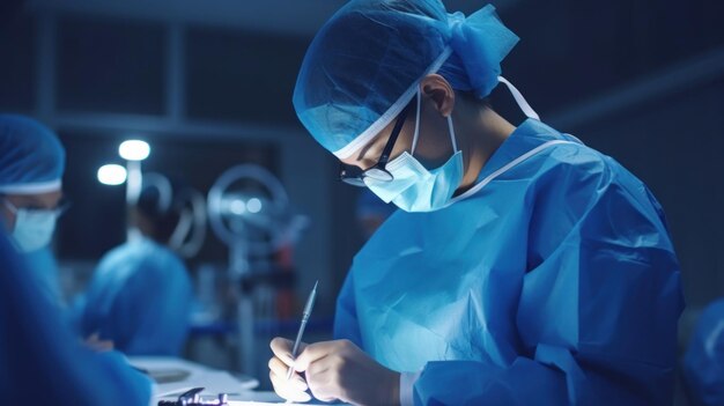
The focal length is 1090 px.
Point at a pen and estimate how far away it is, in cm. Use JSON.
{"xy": [302, 326], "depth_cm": 127.4}
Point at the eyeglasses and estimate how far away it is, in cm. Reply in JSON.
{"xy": [381, 163], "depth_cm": 127.8}
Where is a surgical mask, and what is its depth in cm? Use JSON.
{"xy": [420, 178], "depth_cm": 130.1}
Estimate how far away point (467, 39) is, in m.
1.30
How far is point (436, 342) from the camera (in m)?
1.27
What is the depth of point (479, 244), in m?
1.27
